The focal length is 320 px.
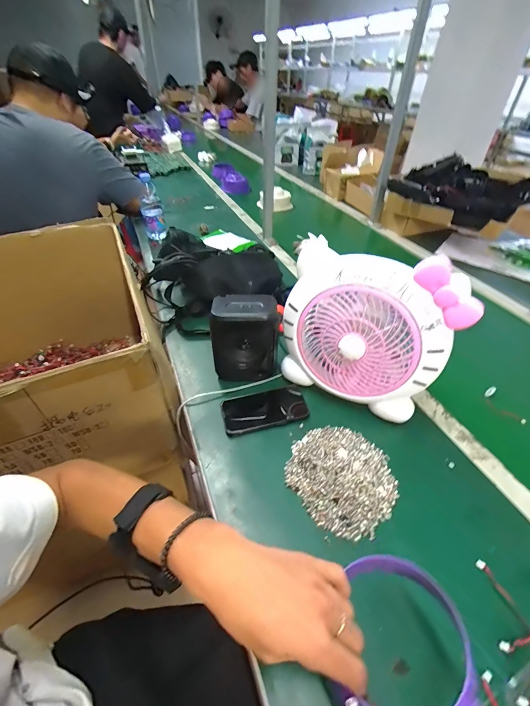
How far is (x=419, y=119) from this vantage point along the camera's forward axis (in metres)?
2.160

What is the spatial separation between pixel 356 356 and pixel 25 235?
770mm

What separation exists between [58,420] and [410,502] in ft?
1.829

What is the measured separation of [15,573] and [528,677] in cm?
50.8

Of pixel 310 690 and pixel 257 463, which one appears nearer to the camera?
pixel 310 690

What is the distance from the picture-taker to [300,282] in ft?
1.668

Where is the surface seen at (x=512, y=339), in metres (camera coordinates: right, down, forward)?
(0.705, -0.037, 0.902)

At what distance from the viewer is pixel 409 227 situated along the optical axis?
3.398 ft

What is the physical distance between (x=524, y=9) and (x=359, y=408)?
7.804 ft

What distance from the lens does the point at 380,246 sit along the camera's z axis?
45.80 inches

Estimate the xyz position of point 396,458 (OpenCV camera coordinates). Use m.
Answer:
(0.223, 0.179, 0.534)

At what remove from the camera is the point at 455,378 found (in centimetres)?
103.3

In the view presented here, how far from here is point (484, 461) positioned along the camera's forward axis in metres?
0.493

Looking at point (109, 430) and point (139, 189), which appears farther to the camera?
point (139, 189)

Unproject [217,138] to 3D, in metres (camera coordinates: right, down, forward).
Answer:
(-0.325, -1.461, 2.157)

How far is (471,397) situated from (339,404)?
0.665 metres

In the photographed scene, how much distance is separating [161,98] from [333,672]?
240.7cm

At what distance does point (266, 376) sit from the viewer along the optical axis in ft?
1.971

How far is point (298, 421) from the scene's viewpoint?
544mm

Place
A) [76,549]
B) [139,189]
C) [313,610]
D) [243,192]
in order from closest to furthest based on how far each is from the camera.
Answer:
[313,610]
[76,549]
[139,189]
[243,192]

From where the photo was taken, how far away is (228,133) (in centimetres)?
209.3

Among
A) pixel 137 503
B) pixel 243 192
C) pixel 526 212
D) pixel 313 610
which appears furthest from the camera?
pixel 526 212

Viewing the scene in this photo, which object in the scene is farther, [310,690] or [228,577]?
[310,690]
